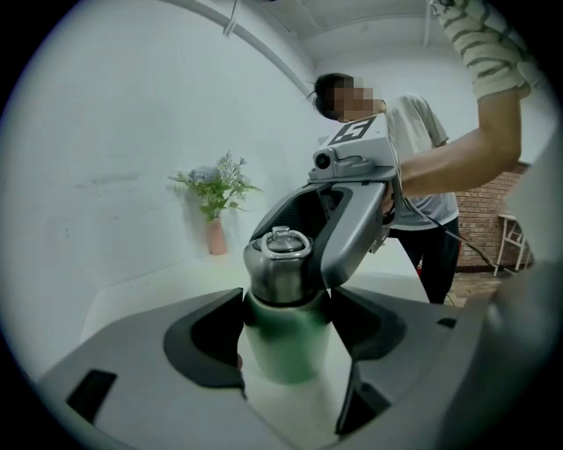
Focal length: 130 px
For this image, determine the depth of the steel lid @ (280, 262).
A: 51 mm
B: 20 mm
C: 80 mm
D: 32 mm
C: 80 mm
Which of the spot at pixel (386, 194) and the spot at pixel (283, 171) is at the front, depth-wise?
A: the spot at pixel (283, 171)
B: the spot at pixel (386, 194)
B: the spot at pixel (386, 194)
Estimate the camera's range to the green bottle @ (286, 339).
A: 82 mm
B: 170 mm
A: 82 mm
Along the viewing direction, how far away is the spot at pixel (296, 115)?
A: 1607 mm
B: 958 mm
B: 958 mm
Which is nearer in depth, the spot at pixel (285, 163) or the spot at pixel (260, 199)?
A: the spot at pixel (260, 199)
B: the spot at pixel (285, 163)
A: the spot at pixel (260, 199)
